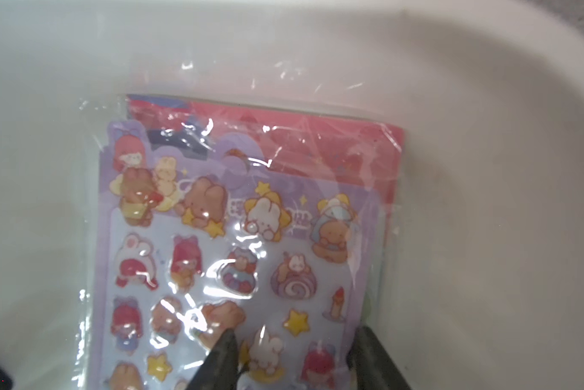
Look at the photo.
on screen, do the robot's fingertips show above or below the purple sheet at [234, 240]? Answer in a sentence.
The robot's fingertips appear below the purple sheet at [234, 240] in the photo.
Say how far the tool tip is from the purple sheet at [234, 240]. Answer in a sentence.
That's about 3.9cm.
